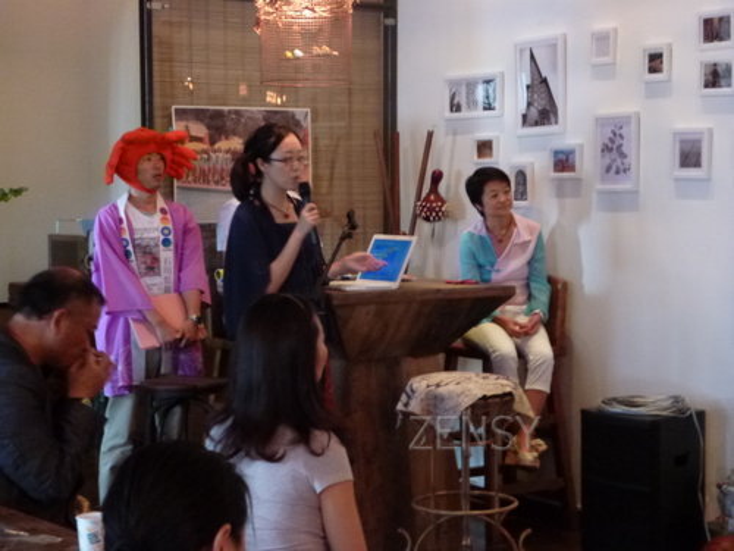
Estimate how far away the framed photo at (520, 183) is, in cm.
751.9
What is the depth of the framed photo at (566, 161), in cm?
730.5
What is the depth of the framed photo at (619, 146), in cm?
708.7
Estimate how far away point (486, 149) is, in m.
7.66
